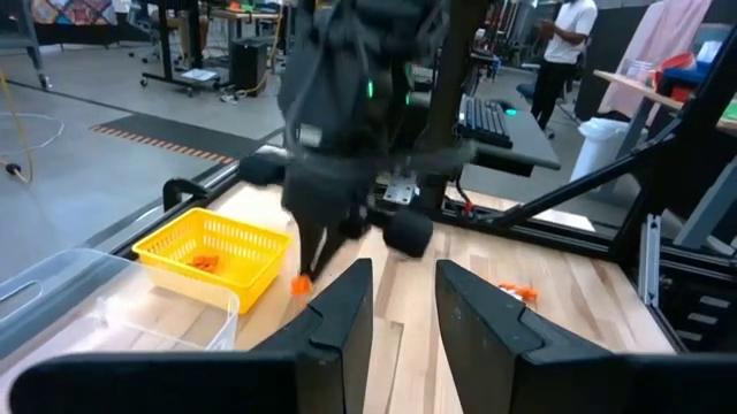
Does aligning the hand with the yellow bin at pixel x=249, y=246 involve moving right? Yes or no?
No.
Determine if the end effector, advanced 150 mm along its pointing direction, would still be short of the yellow bin. Yes or no?
Yes.
